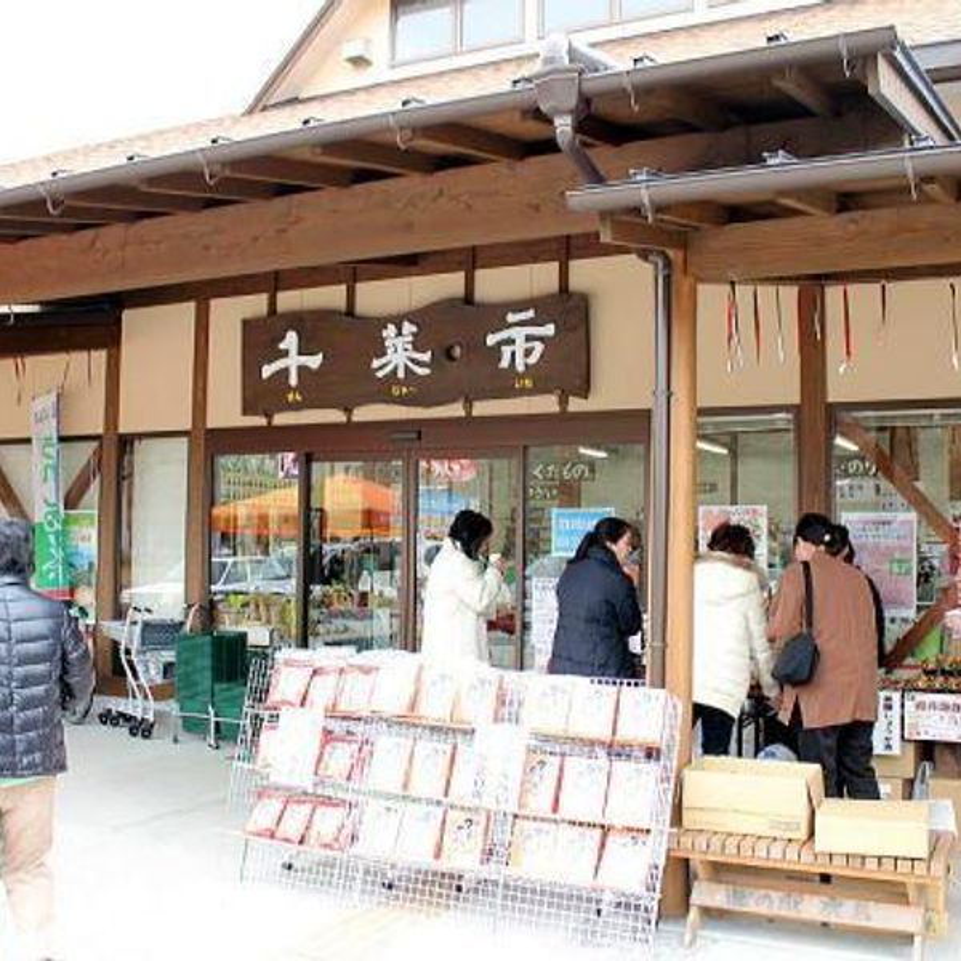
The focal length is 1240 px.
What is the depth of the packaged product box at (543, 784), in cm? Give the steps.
Opposite edges: (544, 751), (536, 815)
Real size ≈ 27.0 cm
Size in the image = √((544 - 536)² + (815 - 751)²) = 64 px
Distance from the camera = focal length · real size / size in the image = 1240 · 27.0 / 64 = 523.1 cm
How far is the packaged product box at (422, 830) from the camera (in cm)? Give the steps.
Opposite edges: (419, 803), (419, 864)
Real size ≈ 26.4 cm
Size in the image = 864 - 803 = 61 px
Distance from the camera = focal length · real size / size in the image = 1240 · 26.4 / 61 = 536.7 cm
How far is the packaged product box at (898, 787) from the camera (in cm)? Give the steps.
Opposite edges: (878, 786), (913, 788)
Real size ≈ 19.3 cm
Size in the image = √((913 - 878)² + (788 - 786)²) = 35 px
Distance from the camera = focal length · real size / size in the image = 1240 · 19.3 / 35 = 683.8 cm
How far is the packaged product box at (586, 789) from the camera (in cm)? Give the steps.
Opposite edges: (586, 756), (578, 821)
Real size ≈ 27.4 cm
Size in the image = √((586 - 578)² + (821 - 756)²) = 65 px
Distance from the camera = focal length · real size / size in the image = 1240 · 27.4 / 65 = 522.7 cm
